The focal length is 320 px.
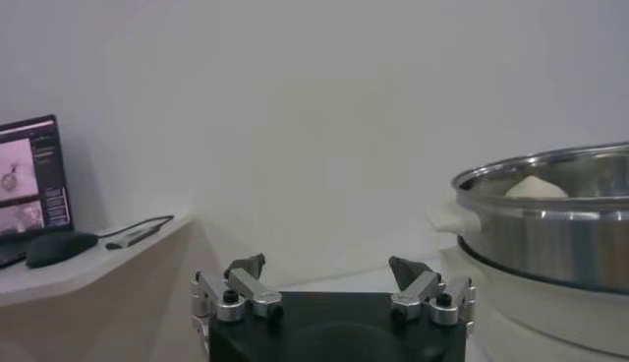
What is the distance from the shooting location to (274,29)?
68.2 cm

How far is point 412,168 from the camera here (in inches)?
27.46

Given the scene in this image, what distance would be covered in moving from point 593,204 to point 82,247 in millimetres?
654

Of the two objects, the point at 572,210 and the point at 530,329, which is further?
the point at 530,329

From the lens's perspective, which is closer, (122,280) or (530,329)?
(530,329)

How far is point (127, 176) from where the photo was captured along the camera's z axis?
732 mm

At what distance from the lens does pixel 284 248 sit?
72.9 cm

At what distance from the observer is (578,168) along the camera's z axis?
433mm

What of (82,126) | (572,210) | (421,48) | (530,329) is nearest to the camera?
(572,210)

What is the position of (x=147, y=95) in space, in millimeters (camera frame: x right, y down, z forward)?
(-373, -191, 713)

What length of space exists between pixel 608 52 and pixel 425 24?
36.4 cm

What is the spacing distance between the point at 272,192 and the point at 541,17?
0.66m

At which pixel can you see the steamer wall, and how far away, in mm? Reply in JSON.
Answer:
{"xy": [550, 237], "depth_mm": 264}

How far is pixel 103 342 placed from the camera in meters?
0.78

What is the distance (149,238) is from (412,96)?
0.57 metres

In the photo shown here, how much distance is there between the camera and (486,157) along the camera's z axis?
0.68 metres

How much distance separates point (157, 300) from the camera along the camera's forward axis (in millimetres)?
758

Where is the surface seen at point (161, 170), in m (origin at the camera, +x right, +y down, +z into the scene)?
(-0.348, -0.026, 0.727)
